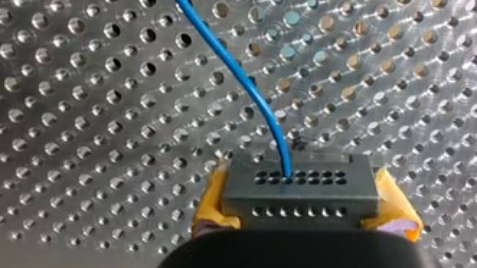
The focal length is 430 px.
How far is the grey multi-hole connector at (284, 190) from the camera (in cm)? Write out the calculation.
Real size ≈ 4.3 cm
Endpoints: (225, 190), (376, 190)
Apparent size = 376 - 225 = 151 px
Depth = focal length * real size / apparent size = 430 * 4.3 / 151 = 12.2 cm
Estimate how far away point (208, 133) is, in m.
0.273
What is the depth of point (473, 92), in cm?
26.3
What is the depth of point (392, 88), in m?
0.262
